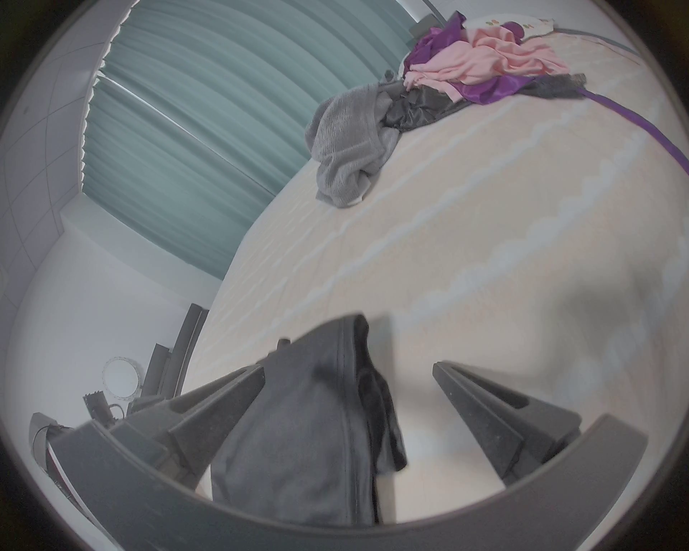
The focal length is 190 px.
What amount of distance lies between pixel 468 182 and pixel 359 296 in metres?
0.136

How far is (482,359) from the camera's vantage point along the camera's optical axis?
7.5 centimetres

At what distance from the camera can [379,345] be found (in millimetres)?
121

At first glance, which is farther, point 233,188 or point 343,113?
point 233,188

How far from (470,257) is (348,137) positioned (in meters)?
0.238

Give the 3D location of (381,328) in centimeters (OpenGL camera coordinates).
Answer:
(2.6, -3.7, -12.8)

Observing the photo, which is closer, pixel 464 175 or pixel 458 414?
pixel 458 414

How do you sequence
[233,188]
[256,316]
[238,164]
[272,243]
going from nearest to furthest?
[256,316] < [272,243] < [238,164] < [233,188]

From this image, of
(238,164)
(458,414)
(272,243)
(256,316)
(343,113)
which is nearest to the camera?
(458,414)

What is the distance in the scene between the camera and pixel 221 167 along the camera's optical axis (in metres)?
1.243

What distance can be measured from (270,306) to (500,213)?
0.306m

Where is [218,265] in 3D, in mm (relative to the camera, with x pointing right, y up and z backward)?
(-1625, 133, -2125)

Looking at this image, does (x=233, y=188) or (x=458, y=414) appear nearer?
(x=458, y=414)

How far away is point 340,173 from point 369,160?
0.193 ft

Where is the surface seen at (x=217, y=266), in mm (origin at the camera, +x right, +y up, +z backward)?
(-1649, 124, -2134)

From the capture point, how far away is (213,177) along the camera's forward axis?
1292 millimetres

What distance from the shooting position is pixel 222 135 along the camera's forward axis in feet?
3.429

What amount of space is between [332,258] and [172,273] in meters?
2.693

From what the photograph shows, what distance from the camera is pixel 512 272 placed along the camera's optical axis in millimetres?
81

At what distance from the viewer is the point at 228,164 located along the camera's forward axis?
1238mm

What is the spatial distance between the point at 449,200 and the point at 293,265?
0.240 metres

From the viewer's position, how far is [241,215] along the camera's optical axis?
5.330 ft

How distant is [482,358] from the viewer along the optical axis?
7.5cm
